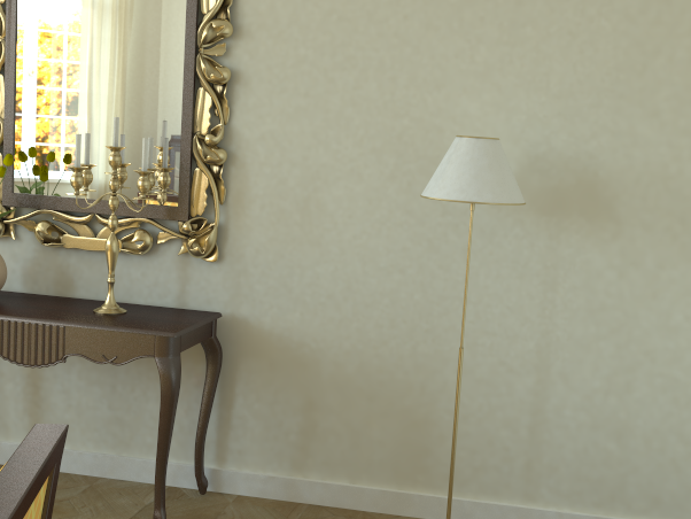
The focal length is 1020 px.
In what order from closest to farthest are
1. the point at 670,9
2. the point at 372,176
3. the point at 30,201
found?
the point at 670,9, the point at 372,176, the point at 30,201

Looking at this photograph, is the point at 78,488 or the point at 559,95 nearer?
the point at 559,95

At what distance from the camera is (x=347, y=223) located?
4.09 metres

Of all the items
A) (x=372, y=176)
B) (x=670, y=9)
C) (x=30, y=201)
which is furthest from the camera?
(x=30, y=201)

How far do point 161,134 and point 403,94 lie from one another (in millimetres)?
998

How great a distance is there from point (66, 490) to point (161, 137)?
150 cm

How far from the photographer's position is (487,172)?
3.50 metres

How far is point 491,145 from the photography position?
3.55 m

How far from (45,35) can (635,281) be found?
2.57 meters

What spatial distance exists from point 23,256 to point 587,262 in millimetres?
2359

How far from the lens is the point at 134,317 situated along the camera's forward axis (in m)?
3.98

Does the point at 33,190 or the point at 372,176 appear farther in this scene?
the point at 33,190

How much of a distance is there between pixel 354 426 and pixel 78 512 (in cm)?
112

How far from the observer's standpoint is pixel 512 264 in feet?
13.0

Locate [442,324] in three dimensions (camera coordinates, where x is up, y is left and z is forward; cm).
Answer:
(-26, -39, 404)

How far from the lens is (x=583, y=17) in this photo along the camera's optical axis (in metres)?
3.79

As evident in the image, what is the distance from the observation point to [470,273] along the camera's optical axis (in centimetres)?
400

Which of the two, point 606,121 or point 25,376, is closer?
point 606,121

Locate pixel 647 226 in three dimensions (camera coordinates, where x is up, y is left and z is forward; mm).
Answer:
(125, -1154, 3819)

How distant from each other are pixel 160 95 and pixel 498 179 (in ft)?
4.85

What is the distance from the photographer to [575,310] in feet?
12.8

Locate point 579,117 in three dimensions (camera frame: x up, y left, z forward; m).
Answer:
(0.54, -0.89, 3.84)

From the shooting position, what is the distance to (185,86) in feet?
13.5
